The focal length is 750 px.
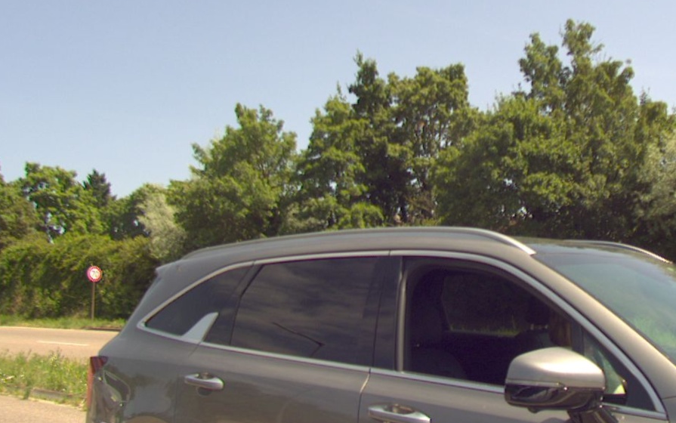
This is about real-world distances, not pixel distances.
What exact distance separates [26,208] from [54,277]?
37460 mm

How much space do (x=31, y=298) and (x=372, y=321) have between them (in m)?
43.0

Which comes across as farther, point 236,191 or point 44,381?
point 236,191

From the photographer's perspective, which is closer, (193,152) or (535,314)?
(535,314)

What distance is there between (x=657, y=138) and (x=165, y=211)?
19750 millimetres

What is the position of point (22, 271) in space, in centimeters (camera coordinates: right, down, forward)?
(-1803, 343, 4512)

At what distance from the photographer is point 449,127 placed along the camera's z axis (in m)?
30.2

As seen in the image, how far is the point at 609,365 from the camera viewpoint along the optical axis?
3.06 metres

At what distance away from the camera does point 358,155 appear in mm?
31487

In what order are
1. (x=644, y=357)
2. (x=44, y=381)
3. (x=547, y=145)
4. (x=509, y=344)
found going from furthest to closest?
(x=547, y=145), (x=44, y=381), (x=509, y=344), (x=644, y=357)

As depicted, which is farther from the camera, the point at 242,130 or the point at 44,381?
the point at 242,130

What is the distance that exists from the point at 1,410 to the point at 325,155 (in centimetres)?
2004

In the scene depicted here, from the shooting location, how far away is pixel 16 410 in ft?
32.6

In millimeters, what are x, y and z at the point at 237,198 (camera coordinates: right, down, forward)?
(-3773, -450, 29643)

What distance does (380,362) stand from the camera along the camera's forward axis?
3.92m

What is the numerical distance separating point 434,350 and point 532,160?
19.2m

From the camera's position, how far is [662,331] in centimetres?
193

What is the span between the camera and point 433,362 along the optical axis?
164 inches

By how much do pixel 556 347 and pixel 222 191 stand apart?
87.8 feet

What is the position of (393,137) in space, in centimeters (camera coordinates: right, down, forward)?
(229, -283, 2996)

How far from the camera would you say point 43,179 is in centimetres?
8323

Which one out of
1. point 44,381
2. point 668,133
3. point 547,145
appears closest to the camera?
point 44,381

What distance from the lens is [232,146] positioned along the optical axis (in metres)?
30.0
